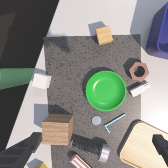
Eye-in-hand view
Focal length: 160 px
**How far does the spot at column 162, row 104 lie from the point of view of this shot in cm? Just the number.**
34.9

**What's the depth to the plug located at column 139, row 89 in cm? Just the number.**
33.5

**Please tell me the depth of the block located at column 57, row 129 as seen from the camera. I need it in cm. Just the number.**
32.1

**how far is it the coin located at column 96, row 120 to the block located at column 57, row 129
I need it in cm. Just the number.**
9.3

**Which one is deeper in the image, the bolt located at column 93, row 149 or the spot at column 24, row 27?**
spot at column 24, row 27

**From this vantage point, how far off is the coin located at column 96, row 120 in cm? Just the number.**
36.5

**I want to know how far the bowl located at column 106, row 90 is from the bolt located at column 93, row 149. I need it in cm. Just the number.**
13.3

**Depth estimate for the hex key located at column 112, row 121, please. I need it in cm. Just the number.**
35.9

